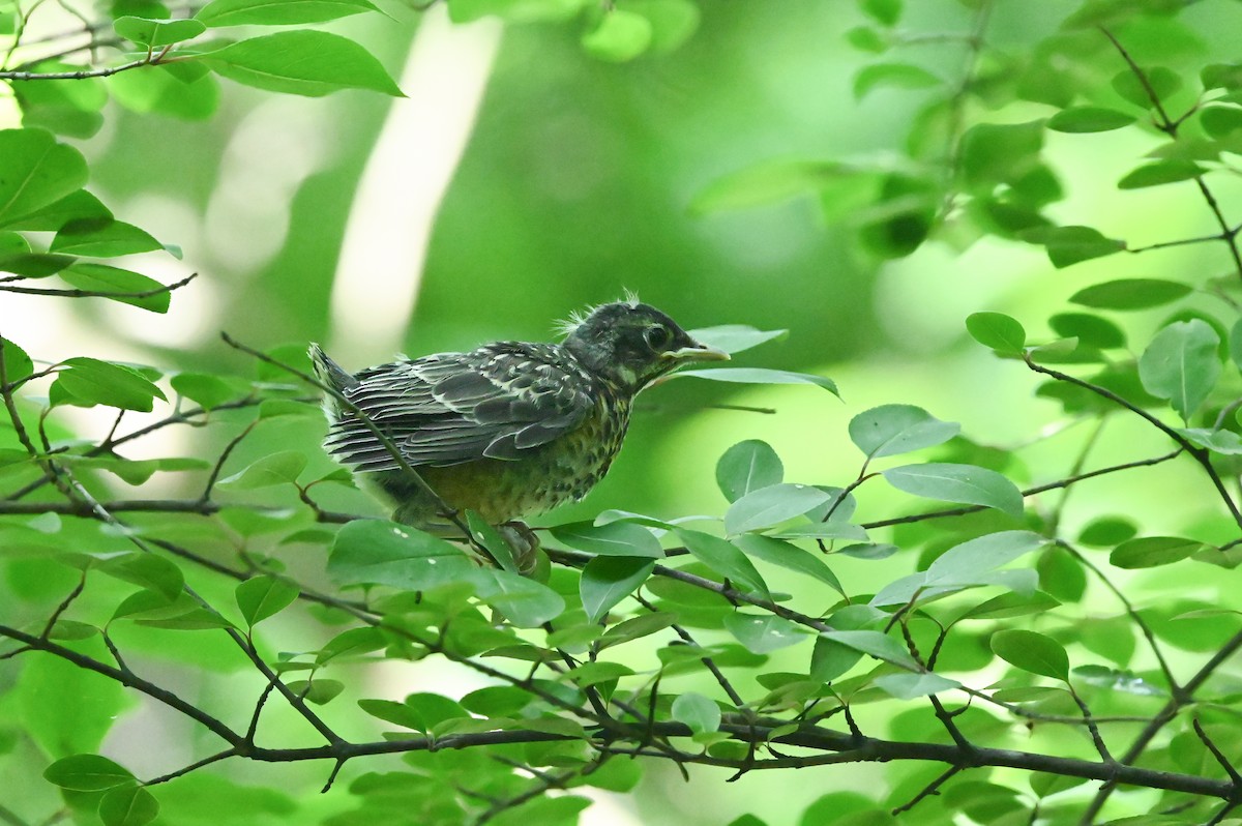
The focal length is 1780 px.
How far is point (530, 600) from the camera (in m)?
0.48
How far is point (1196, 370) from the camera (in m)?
0.55
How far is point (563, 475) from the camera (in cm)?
72.5
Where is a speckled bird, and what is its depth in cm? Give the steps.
Pixel: (504, 415)
Edge pixels: (341, 460), (725, 355)
Size in pixels = √((725 − 341)² + (460 − 355)²) = 398 px
True size ≈ 16.0 cm
Depth = focal length × true size ÷ size in pixels = 1780 × 16.0 ÷ 398 = 71.6 cm
